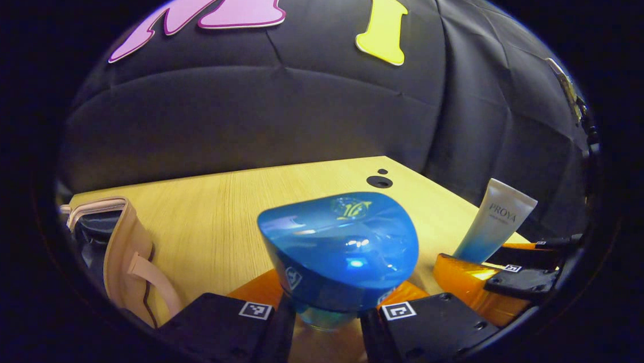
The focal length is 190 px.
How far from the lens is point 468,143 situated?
442 millimetres

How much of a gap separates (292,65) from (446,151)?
0.54 metres

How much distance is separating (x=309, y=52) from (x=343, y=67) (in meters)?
0.08

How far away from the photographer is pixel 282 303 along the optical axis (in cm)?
7.7

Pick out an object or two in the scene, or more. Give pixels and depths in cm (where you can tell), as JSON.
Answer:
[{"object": "tube", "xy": [494, 226]}, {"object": "wooden table", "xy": [221, 209], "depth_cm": 24.3}, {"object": "blue bottle", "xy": [338, 252]}, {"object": "pink suitcase", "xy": [127, 255]}]

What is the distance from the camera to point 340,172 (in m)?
0.38

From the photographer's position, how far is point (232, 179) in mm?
321

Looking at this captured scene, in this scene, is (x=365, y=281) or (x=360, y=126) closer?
(x=365, y=281)

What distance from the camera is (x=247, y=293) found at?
0.269ft

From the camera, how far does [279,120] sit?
314 mm

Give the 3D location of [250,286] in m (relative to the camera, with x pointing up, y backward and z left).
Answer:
(-0.074, -0.091, 0.046)

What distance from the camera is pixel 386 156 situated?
0.49 metres

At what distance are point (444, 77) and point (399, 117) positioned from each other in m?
0.26

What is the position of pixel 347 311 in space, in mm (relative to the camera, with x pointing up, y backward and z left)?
(-74, -70, -11)

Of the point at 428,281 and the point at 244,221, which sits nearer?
the point at 428,281

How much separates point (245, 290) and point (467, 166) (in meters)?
0.66

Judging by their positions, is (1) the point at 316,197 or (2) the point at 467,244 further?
(1) the point at 316,197

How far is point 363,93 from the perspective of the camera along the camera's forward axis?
1.110 feet
